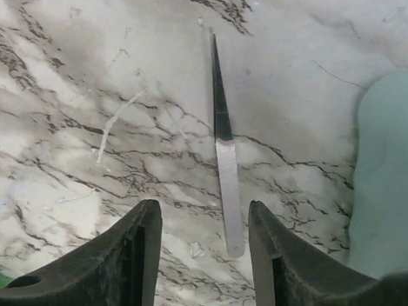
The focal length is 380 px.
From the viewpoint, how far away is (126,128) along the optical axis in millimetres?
170

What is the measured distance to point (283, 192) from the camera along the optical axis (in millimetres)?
195

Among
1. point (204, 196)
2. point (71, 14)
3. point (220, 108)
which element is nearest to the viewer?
point (71, 14)

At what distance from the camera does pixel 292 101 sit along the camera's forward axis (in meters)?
0.173

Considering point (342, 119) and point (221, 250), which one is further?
point (221, 250)

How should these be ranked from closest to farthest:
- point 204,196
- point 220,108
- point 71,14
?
point 71,14 → point 220,108 → point 204,196

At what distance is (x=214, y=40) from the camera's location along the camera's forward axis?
157mm

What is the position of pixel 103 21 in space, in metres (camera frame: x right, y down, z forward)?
(-0.039, -0.051, 0.149)

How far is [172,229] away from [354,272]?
133 millimetres

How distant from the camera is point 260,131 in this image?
0.178 meters

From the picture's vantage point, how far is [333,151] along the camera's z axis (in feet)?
0.614

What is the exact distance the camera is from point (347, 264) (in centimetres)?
21.4

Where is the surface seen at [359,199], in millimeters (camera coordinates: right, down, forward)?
(77, 23, 184)

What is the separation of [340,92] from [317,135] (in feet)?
0.074

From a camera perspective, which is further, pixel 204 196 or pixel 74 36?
pixel 204 196

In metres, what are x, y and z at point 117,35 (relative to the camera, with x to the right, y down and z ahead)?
(-0.034, -0.047, 0.152)

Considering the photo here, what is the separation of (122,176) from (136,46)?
6.2cm

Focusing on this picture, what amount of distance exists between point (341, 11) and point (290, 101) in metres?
0.043

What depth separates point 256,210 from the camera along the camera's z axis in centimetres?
12.6

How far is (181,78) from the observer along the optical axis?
6.41 inches

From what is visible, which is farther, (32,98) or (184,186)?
(184,186)

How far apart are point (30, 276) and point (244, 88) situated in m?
0.118

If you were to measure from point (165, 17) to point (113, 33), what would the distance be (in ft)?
0.070
